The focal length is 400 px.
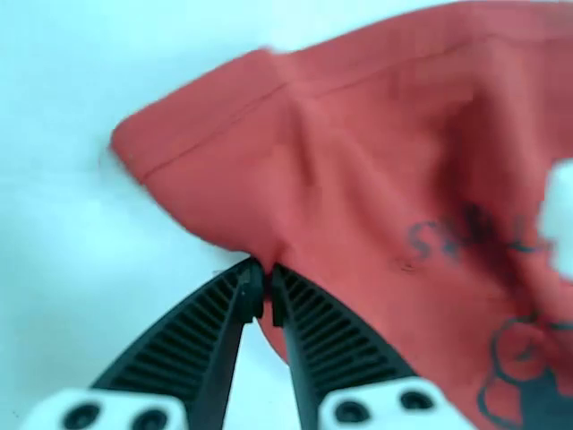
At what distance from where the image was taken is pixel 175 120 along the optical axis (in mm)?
151

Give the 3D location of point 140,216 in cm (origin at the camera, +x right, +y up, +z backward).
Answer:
(-6.1, -0.1, -16.9)

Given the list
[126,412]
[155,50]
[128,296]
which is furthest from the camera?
[128,296]

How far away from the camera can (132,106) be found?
155mm

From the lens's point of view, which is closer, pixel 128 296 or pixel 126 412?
pixel 126 412

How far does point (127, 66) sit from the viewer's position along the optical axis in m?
0.151

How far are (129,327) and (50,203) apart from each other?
6.4cm

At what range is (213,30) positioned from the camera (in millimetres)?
147

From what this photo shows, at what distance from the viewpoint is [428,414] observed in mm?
72

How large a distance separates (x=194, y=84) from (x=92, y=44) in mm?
40

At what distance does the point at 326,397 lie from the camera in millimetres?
79

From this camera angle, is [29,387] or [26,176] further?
[29,387]

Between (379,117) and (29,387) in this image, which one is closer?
(379,117)

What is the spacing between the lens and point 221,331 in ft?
0.324

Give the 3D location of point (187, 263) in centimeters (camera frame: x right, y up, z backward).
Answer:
(-4.3, -2.1, -17.5)

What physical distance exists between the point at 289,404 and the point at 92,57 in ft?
0.565

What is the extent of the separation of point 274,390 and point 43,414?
137mm

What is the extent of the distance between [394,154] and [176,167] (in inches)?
3.45

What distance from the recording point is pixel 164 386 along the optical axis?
0.267 ft

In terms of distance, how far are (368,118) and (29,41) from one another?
0.430 ft

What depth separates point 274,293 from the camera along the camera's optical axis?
0.122 metres

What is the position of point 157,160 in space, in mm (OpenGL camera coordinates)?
(-49, 20, -153)

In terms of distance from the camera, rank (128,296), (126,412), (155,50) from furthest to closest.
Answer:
(128,296), (155,50), (126,412)
